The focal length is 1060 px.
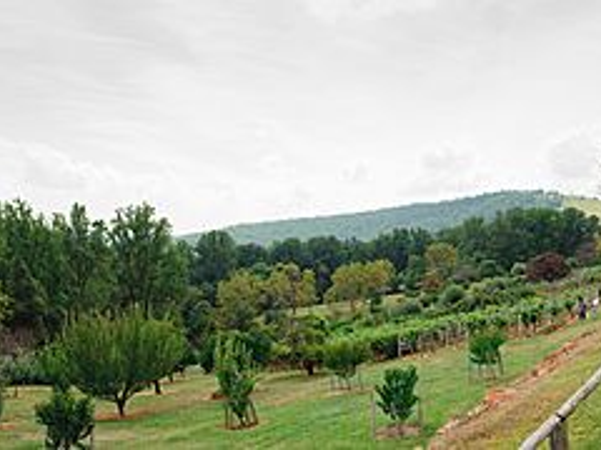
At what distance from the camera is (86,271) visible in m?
71.5

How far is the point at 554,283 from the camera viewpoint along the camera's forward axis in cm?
8426

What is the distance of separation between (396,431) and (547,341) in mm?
18236

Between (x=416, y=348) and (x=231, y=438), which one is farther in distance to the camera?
(x=416, y=348)

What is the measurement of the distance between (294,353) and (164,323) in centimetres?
1030

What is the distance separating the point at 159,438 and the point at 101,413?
8349 mm

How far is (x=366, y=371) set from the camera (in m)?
42.1

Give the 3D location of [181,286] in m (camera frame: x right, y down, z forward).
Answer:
(-8.63, 4.36, 76.18)

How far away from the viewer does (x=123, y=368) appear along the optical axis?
35.4 meters

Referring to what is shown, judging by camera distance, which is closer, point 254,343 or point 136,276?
point 254,343

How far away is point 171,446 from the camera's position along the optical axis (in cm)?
2734

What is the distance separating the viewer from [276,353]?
159 feet

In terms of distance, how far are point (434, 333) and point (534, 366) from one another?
59.4 feet

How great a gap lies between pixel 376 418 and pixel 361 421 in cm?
41

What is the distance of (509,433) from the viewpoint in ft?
55.9

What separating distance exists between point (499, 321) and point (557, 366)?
2280 centimetres

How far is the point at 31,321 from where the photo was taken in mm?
68875

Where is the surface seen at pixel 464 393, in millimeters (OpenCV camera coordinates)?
(3756, 4184, 28346)

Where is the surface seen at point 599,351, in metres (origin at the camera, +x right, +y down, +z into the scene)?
(6.22, 2.79, 26.07)

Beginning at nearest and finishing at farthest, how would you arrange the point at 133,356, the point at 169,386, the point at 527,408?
the point at 527,408 → the point at 133,356 → the point at 169,386

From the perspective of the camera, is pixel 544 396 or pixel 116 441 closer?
pixel 544 396

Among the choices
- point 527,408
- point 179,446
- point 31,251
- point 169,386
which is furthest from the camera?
point 31,251

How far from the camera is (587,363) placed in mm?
23721
